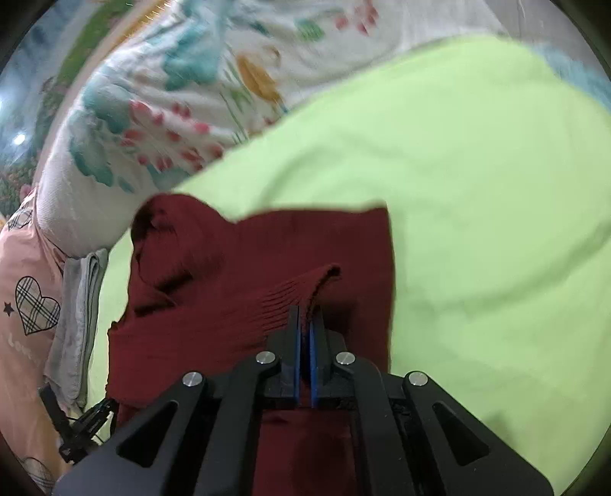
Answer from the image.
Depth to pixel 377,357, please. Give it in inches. 4.9 in
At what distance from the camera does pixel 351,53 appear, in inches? 12.2 in
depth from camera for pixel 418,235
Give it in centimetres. 16.0 cm
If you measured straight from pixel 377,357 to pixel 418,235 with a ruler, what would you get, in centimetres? 9.3 cm
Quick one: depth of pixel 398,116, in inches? 9.1 in
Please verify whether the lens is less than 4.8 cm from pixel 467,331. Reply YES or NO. NO
